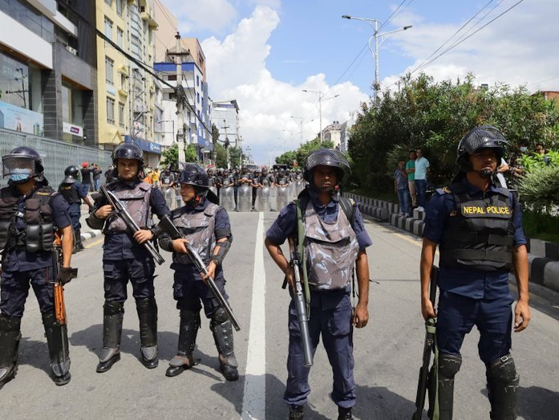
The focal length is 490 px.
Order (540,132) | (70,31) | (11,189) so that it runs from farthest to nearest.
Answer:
(70,31) → (540,132) → (11,189)

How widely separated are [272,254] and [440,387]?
49.6 inches

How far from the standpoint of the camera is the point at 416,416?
114 inches

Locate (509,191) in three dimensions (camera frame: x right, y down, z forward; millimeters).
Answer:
(1350, -109, 2797)

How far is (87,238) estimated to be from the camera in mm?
11731

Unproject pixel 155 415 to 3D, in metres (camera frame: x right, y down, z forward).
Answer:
(-0.79, 1.33, 3.32)

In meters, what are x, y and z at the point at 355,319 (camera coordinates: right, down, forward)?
(0.46, 0.65, 2.97)

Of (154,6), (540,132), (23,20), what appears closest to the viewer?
(540,132)

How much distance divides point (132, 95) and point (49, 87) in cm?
1473

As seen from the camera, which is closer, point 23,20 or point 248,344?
point 248,344

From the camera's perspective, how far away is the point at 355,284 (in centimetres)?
311

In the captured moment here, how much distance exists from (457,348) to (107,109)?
3765cm

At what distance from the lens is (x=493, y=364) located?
9.10ft

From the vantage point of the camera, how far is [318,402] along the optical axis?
346 centimetres

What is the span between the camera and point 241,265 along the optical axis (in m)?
8.44

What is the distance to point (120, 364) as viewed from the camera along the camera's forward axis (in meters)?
4.24

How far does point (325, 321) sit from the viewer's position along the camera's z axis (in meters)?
2.97

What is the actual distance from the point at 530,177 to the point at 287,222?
6694 millimetres

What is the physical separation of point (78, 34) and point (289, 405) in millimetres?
34815

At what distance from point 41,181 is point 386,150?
17.4 metres

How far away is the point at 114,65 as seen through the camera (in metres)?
37.9

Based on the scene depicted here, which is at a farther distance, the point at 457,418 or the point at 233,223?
the point at 233,223

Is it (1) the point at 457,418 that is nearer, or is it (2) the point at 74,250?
(1) the point at 457,418
